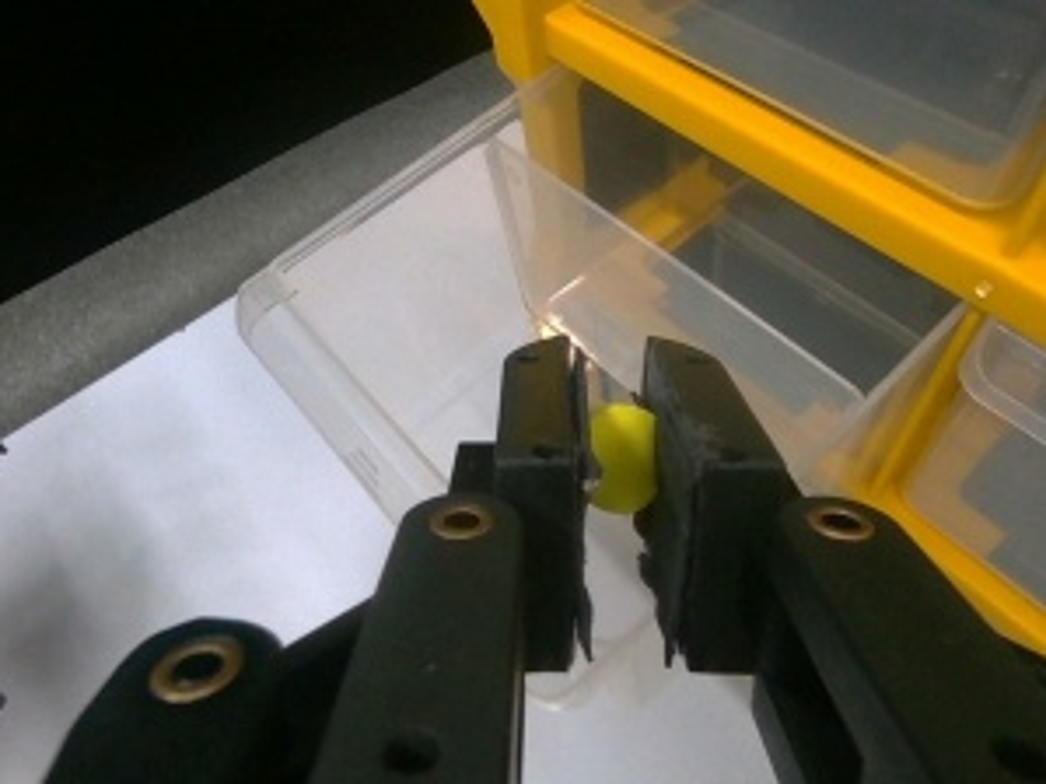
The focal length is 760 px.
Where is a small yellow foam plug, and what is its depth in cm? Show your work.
Location: (620, 425)
Edges: (624, 404), (624, 512)
Size in pixels = 512 - 404 = 108 px
Real size ~ 1.4 cm
Distance = focal length * real size / size in pixels = 760 * 1.4 / 108 = 9.9 cm
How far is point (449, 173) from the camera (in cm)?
20.0
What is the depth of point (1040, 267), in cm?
12.8
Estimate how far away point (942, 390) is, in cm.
16.3
